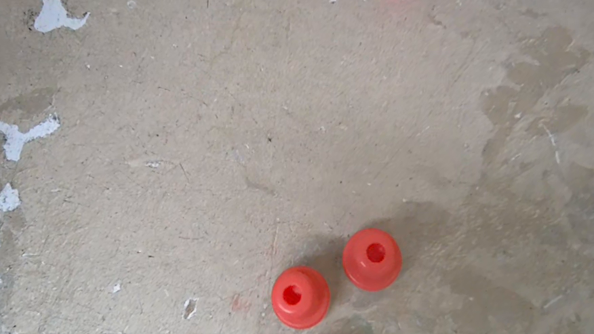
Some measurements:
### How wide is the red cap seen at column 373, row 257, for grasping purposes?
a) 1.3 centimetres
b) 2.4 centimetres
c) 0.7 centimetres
b

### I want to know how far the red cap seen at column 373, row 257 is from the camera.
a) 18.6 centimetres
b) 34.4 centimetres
a

